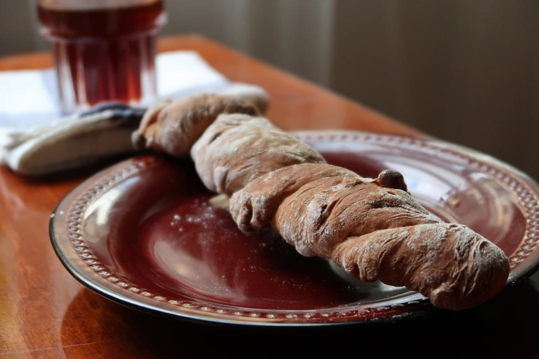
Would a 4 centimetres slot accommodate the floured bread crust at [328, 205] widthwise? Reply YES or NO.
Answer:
NO
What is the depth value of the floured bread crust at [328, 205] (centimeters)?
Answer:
56.1 centimetres
